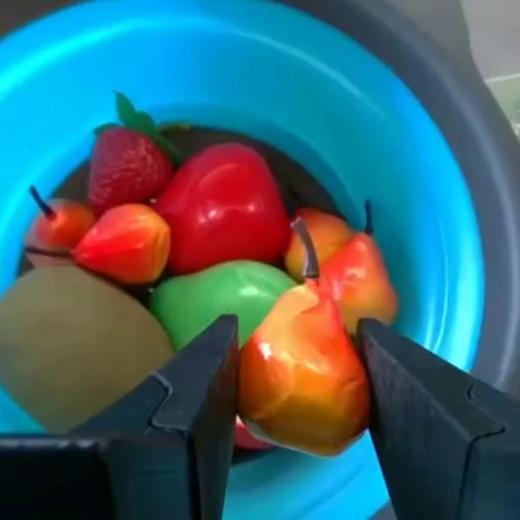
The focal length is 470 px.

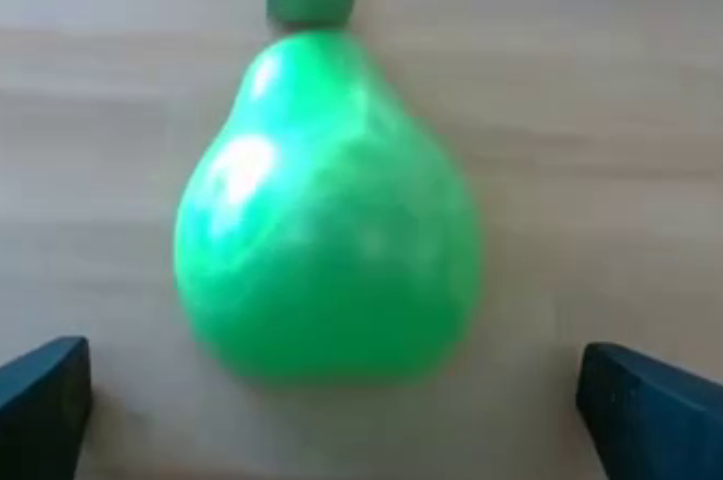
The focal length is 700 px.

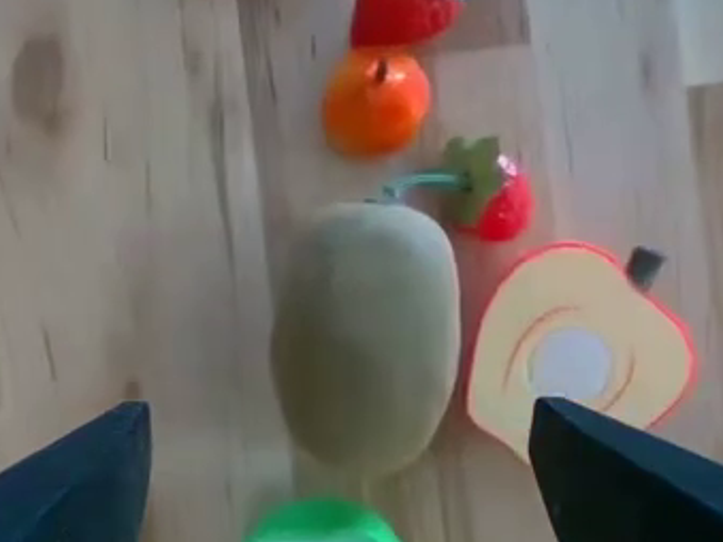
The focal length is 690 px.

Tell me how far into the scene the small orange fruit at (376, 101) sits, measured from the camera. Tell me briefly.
Depth: 0.182 m.
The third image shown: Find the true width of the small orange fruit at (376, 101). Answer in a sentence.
My estimate is 0.030 m.
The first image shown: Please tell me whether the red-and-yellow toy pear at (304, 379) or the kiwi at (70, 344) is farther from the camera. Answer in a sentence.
That's the kiwi.
